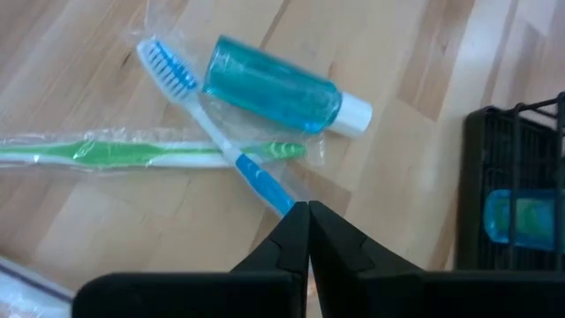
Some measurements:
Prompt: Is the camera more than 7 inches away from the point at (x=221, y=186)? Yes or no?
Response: no

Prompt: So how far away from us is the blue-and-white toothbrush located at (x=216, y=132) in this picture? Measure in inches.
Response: 5.4

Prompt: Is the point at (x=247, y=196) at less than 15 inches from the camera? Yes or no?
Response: yes

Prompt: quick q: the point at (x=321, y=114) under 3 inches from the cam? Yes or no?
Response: no

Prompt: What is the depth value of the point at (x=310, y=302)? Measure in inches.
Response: 6.3

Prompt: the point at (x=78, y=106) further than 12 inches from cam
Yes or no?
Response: no

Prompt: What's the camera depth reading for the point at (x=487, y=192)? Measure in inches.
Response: 7.7

